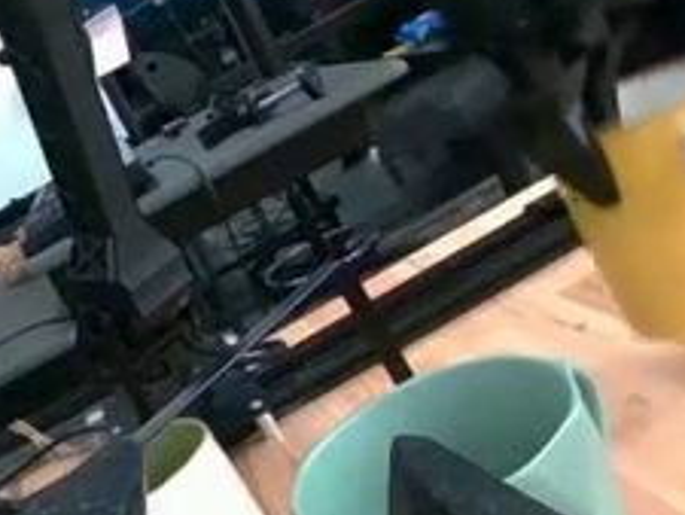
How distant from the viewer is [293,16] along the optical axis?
11.483ft

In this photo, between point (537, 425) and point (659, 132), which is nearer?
point (537, 425)

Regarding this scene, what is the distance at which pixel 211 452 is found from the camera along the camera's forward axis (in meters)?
0.509

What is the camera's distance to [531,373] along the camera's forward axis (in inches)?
12.14

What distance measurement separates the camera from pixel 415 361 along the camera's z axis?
714mm

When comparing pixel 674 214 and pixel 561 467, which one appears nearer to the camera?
pixel 561 467

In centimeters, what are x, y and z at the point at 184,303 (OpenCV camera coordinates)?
(-11.6, 3.3, 69.9)

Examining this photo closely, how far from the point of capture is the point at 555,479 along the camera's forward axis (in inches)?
10.44

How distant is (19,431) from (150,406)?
1.003ft

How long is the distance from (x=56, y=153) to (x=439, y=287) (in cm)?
31.1

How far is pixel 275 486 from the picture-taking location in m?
0.628

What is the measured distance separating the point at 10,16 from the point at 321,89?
523 mm

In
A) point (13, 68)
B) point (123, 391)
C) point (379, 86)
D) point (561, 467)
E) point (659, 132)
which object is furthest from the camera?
point (379, 86)

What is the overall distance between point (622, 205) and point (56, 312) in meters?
0.710

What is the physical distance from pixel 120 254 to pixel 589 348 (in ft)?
0.995

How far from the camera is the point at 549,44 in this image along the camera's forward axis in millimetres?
455

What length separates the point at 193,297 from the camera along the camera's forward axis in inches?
27.78

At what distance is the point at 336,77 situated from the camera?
109.7cm

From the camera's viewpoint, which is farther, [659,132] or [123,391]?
[123,391]

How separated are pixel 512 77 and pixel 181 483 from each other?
0.249 m

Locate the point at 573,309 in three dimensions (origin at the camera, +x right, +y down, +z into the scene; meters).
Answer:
(0.150, 0.035, 0.686)

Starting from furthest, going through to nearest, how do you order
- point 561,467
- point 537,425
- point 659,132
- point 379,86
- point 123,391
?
point 379,86 > point 123,391 > point 659,132 > point 537,425 > point 561,467

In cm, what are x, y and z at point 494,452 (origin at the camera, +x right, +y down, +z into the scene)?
(4.6, 6.1, 31.6)
